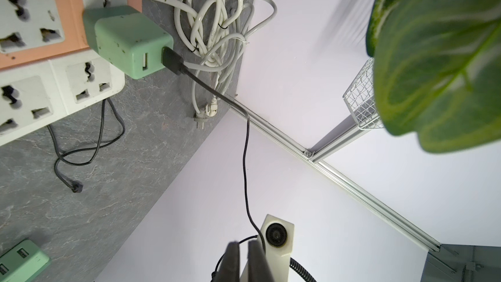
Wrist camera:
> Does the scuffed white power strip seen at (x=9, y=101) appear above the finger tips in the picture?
Yes.
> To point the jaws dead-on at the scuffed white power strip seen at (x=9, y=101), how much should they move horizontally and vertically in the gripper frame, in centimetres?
You'd go 14.4 cm to the left and 5.3 cm up.
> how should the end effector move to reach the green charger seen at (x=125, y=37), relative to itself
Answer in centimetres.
7.4 cm to the left, 8.6 cm up and 8.0 cm forward from the fingertips.
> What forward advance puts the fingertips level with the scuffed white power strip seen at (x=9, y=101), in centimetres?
Approx. 5.7 cm.
